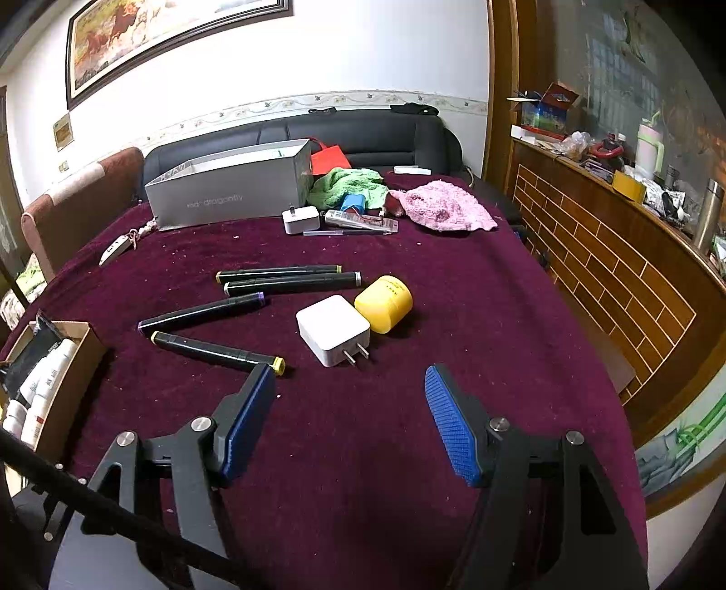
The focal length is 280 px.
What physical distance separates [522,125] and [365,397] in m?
1.185

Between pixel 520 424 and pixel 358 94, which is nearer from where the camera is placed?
pixel 520 424

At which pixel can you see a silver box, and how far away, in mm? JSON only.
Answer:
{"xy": [232, 191], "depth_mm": 382}

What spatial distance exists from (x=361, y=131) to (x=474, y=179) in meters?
0.594

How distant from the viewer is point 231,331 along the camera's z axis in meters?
0.242

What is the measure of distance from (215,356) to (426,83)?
1.669m

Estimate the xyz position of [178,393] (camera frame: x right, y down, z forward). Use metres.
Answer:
(-0.139, 0.077, 0.189)

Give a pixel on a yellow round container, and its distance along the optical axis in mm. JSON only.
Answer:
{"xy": [383, 302], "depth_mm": 219}

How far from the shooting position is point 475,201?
0.380 meters

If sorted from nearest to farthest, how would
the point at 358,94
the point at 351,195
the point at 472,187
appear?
the point at 351,195
the point at 472,187
the point at 358,94

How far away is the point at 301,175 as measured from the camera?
1.347 ft

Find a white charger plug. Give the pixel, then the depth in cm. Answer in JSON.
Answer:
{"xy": [333, 328], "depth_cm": 21.2}

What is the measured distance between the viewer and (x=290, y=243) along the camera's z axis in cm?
35.7

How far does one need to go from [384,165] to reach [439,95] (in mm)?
604

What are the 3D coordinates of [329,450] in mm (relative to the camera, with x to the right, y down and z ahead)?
(-13, 97, 160)

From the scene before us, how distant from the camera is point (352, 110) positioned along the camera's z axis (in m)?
1.240

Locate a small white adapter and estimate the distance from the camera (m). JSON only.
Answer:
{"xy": [299, 217], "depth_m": 0.362}

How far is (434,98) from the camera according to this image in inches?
48.36

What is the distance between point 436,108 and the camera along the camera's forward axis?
1.264 m

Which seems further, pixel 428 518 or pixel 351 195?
pixel 351 195

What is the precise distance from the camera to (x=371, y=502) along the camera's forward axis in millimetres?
133
